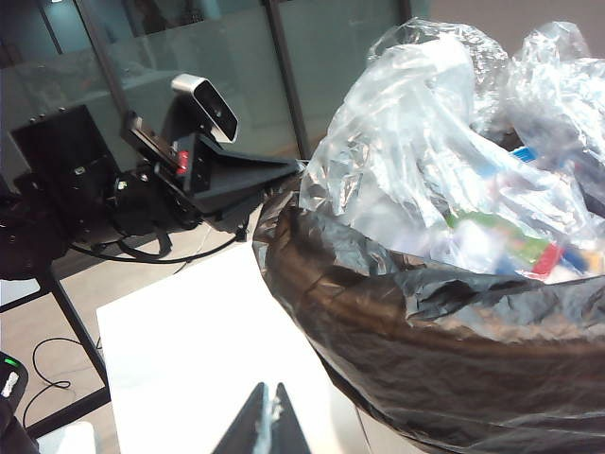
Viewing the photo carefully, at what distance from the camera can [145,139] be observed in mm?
304

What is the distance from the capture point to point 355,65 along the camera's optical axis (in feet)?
10.538

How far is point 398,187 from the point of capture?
221mm

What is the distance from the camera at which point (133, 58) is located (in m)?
2.548

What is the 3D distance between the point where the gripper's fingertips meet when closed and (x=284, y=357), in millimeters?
459

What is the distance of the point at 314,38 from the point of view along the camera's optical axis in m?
2.999

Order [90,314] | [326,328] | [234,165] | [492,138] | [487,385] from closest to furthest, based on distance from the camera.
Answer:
[487,385]
[326,328]
[492,138]
[234,165]
[90,314]

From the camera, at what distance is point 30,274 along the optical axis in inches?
14.44

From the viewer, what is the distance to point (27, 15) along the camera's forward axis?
2.262 metres

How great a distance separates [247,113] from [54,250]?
2747 mm

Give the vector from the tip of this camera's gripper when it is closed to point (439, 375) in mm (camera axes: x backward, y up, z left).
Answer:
(-65, -19, -58)

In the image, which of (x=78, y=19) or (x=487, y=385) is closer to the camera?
(x=487, y=385)

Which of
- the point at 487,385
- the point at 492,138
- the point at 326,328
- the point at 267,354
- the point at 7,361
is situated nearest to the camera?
the point at 487,385

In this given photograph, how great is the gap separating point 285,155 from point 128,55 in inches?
48.12

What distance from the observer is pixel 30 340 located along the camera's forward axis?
2.022 meters

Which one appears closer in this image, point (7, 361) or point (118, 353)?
point (7, 361)

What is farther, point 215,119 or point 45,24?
point 45,24

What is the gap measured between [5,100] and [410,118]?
9.070 feet

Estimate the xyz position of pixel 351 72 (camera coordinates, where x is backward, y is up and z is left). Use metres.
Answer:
(-3.214, 1.143, -0.322)

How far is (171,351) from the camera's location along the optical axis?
0.595 m

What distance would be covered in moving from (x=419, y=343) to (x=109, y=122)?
2.827 metres

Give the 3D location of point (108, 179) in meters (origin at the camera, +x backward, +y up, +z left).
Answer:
(-0.360, 0.039, 0.167)

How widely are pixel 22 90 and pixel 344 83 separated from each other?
2053 millimetres

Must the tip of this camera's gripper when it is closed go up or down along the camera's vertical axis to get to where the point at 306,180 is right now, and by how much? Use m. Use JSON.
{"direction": "up", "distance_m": 0.061}

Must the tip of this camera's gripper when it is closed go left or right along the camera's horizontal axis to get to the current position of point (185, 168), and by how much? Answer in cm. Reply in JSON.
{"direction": "left", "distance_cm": 8.2}

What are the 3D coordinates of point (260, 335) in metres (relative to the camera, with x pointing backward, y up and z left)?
(-0.582, -0.148, 0.064)

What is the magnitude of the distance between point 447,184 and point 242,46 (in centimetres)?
290.0
